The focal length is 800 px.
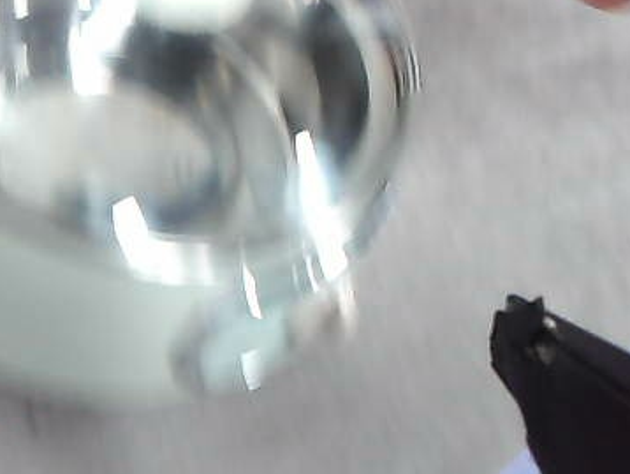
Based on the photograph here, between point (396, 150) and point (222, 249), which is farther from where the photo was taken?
point (396, 150)

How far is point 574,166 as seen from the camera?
59.0cm

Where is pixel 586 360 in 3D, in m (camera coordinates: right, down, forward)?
(0.036, 0.016, 0.113)

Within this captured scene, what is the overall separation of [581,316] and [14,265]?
37.3cm

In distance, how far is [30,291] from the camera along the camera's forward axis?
0.266 meters

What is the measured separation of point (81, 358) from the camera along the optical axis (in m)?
0.302

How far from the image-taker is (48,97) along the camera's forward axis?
0.433 meters

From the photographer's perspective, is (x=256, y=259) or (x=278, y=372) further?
(x=278, y=372)

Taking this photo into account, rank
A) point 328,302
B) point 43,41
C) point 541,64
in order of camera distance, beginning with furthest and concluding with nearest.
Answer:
point 541,64 → point 43,41 → point 328,302

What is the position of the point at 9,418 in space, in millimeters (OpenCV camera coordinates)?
(-137, 81, 356)

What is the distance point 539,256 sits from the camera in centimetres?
53.2

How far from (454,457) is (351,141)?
0.582 feet

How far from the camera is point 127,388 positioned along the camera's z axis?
32.6cm

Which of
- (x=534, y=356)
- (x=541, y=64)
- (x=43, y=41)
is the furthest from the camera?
(x=541, y=64)

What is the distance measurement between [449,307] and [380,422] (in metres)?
0.090

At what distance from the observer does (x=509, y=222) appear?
0.537 metres

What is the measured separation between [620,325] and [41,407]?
35.4cm

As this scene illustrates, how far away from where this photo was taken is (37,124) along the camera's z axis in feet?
1.395

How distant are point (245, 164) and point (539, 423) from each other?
1.103 feet

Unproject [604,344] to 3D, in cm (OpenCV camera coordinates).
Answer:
(4.0, 1.5, 11.8)

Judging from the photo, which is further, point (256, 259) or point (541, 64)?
point (541, 64)

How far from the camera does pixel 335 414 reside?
1.379 ft

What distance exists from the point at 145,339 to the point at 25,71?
0.654 ft
